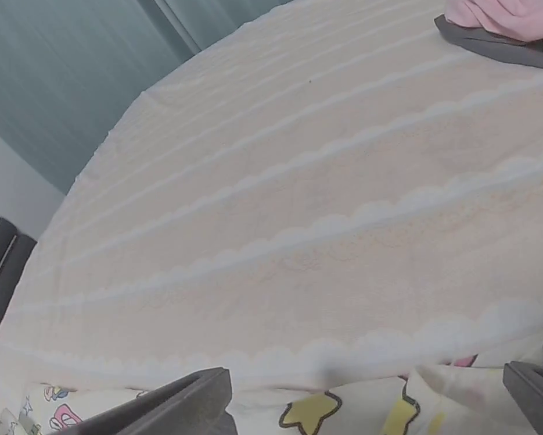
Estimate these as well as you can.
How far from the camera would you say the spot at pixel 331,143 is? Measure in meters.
The camera is 0.234 m from the spot at pixel 331,143.

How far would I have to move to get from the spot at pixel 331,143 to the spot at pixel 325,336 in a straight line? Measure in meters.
Roughly 0.151 m.

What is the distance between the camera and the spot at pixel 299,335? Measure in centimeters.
Approximately 15.0 cm.

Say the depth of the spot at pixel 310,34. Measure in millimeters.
I'd estimate 482 mm.

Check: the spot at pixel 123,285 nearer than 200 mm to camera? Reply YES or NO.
NO.

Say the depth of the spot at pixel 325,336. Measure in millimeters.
141 mm from the camera.

